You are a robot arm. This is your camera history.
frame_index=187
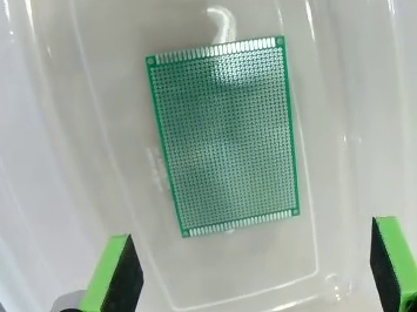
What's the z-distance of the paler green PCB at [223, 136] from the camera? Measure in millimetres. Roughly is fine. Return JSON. {"answer_mm": 258}
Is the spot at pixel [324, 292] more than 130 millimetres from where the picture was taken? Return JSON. {"answer": true}
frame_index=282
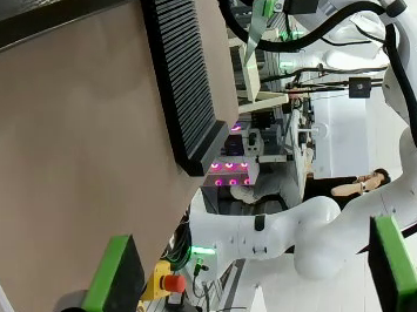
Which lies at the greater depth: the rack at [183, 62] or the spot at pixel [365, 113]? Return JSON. {"answer": "spot at pixel [365, 113]"}
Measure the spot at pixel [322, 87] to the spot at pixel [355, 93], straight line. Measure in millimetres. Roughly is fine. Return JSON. {"answer_mm": 271}
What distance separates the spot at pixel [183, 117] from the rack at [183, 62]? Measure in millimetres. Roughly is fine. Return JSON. {"answer_mm": 99}
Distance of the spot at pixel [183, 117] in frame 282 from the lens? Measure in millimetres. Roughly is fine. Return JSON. {"answer_mm": 733}
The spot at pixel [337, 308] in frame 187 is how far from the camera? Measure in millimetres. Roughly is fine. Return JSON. {"answer_mm": 327}
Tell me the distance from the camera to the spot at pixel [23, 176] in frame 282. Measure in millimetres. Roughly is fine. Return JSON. {"answer_mm": 397}
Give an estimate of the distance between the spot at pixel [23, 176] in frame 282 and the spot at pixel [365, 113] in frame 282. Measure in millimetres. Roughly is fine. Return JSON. {"answer_mm": 2600}
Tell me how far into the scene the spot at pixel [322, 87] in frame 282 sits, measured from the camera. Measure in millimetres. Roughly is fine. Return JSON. {"answer_mm": 2552}
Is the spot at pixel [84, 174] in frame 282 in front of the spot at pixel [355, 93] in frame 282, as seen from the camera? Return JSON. {"answer": true}
